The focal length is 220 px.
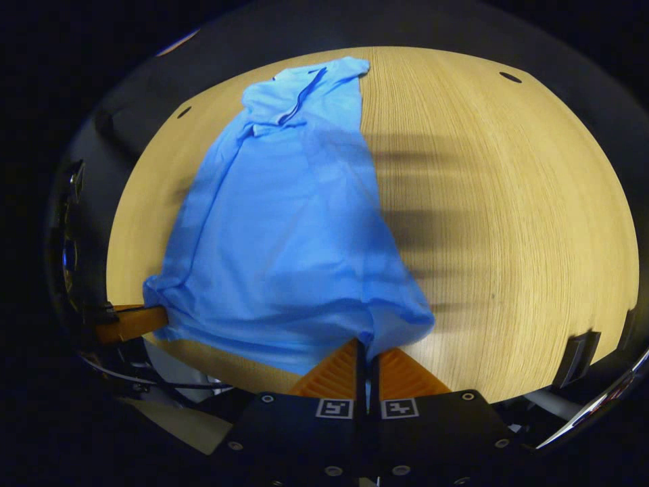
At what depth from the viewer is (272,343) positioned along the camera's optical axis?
0.168 m

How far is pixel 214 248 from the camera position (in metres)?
0.207

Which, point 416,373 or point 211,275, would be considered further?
point 211,275

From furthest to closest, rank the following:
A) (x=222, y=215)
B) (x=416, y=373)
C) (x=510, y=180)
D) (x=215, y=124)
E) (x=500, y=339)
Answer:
(x=215, y=124), (x=222, y=215), (x=510, y=180), (x=500, y=339), (x=416, y=373)

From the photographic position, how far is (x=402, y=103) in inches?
8.20

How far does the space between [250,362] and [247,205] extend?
0.178 meters

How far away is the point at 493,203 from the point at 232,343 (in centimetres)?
28.9

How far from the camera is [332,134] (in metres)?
0.201

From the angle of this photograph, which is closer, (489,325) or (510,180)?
(489,325)

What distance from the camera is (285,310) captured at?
169 mm

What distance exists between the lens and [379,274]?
0.502 ft

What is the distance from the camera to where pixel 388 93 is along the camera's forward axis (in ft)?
0.727

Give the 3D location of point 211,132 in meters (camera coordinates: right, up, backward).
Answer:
(-0.215, 0.223, -0.303)

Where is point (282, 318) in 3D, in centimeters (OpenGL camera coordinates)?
(-3.7, -6.9, -16.8)

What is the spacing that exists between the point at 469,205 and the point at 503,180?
57 mm

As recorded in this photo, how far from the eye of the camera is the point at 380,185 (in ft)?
0.595

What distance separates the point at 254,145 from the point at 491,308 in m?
0.317
